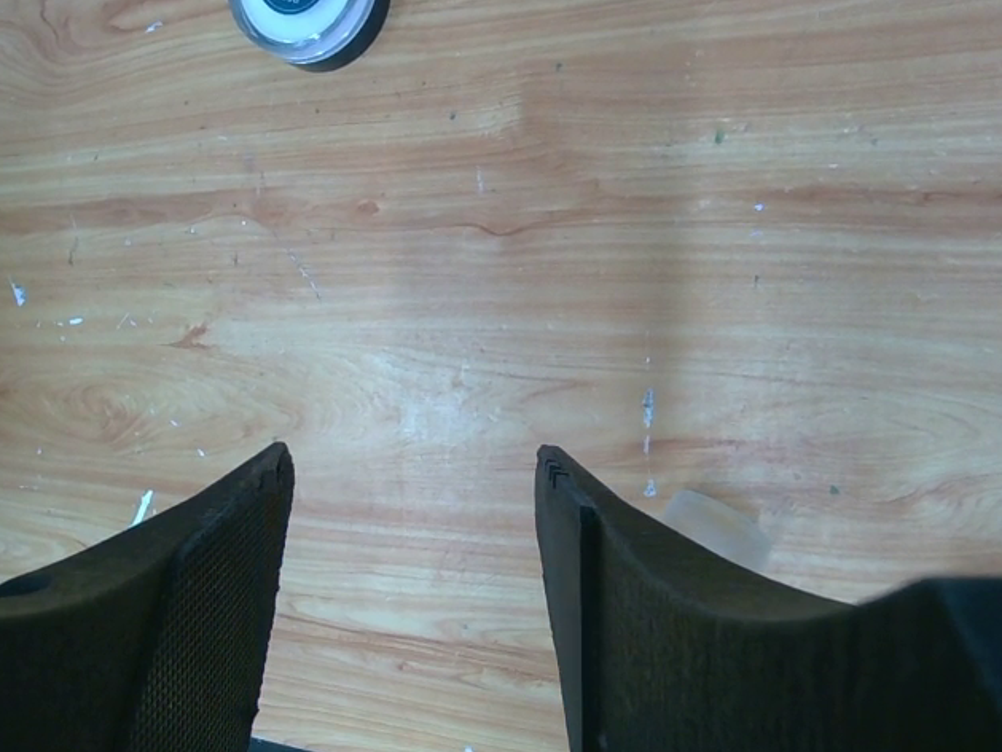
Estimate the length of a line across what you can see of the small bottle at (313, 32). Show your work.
Real size ~ 5.5 cm
Opposite edges: (244, 32), (378, 32)
Apparent size = 378 - 244 = 134 px
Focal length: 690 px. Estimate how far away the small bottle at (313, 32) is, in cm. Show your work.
Depth = focal length * real size / apparent size = 690 * 5.5 / 134 = 28.3 cm
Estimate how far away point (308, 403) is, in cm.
31.6
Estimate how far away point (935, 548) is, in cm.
23.9
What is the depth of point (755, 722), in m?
0.053
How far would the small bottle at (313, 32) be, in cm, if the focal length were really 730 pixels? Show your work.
Depth = focal length * real size / apparent size = 730 * 5.5 / 134 = 30.0 cm
